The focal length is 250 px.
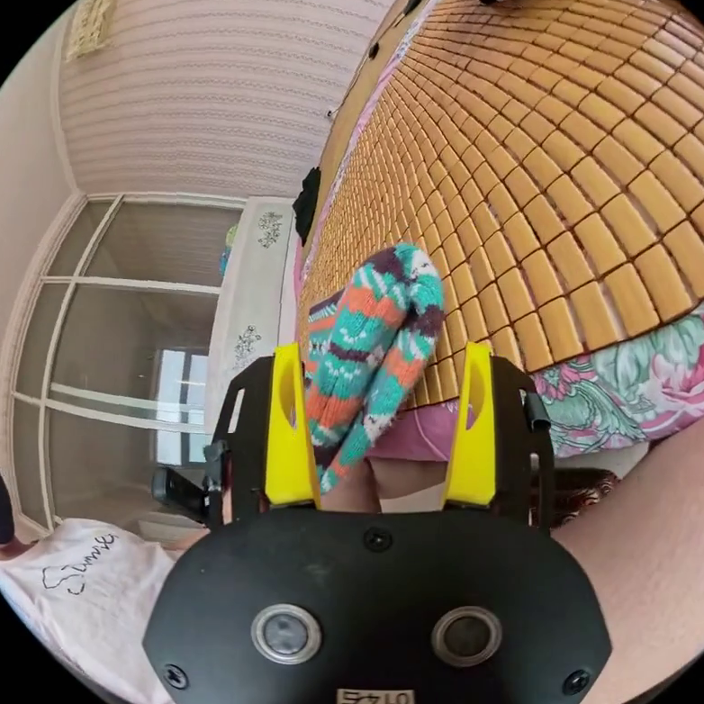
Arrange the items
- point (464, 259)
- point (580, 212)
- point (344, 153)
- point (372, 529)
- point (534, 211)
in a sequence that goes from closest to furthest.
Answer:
1. point (372, 529)
2. point (580, 212)
3. point (534, 211)
4. point (464, 259)
5. point (344, 153)

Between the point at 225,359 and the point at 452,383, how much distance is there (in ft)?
5.22

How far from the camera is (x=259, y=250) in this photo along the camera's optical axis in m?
1.80

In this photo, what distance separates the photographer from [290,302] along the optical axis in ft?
5.70

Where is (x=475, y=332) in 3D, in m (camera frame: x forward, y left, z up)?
(0.216, -0.114, 0.017)

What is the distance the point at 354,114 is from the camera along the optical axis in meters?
0.82

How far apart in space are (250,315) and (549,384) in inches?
68.48

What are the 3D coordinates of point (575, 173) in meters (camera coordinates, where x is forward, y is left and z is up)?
(0.107, -0.160, 0.130)

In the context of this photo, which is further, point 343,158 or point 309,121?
point 309,121

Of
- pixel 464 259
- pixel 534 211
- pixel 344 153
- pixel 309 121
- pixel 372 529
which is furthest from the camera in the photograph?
pixel 309 121

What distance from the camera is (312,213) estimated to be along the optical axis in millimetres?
1505

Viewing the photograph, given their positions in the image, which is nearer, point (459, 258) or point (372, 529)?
point (372, 529)

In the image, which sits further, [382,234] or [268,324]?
[268,324]

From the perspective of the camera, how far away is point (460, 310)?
23.8cm

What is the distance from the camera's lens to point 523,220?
0.16 metres

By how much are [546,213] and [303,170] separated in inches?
88.67

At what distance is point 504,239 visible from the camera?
181mm

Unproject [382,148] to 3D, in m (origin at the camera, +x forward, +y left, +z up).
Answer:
(0.474, -0.059, 0.476)

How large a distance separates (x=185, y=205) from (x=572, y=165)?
9.587 feet

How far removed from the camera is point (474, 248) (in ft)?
0.71

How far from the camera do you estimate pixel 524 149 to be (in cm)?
14.6

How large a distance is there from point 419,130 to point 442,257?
273 millimetres

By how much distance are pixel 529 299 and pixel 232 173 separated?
2.52 meters
